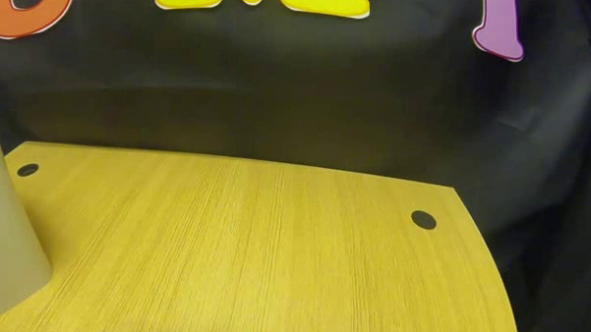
The surface at x=15, y=136: less than 30 cm from camera?
Answer:
no
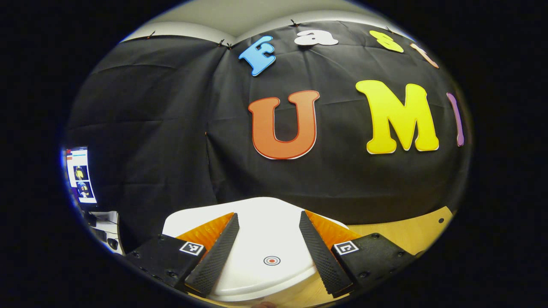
The surface at x=198, y=191: less than 30 cm from camera?
Answer:
no
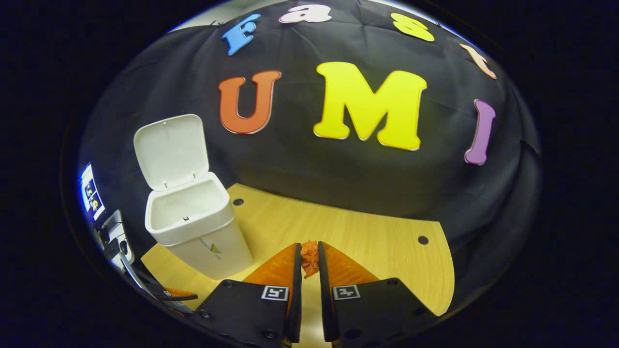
The crumpled orange paper ball near x=309, y=257: less than 30 cm from camera?
Answer:
yes
